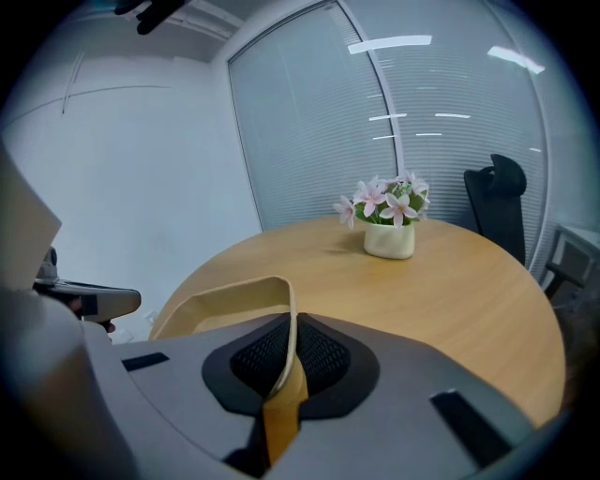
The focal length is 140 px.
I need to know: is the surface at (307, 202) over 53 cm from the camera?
yes
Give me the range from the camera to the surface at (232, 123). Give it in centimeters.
87.1 cm
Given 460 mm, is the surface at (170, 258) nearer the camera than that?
no
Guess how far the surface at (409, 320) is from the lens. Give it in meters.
0.149 m
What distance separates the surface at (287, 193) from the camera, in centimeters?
97.1 cm
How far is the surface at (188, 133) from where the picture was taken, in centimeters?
74.9 cm
